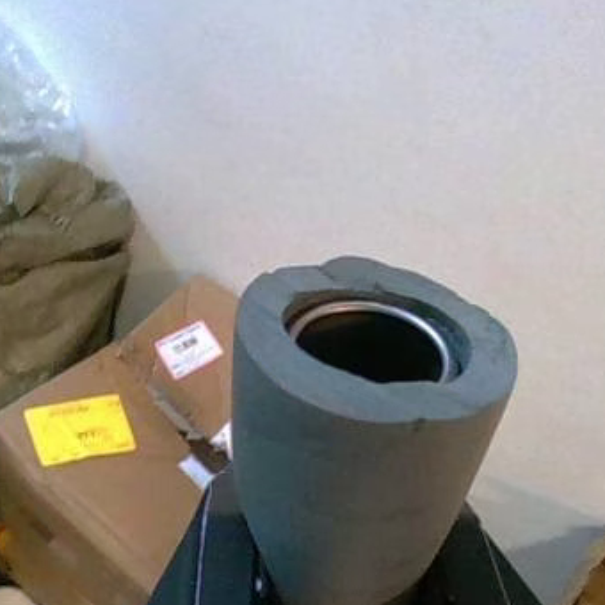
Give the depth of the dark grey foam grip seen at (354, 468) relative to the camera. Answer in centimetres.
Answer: 6.1 centimetres
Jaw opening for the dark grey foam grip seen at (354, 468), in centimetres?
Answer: 2.4 centimetres
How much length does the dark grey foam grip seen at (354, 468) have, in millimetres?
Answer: 36 millimetres
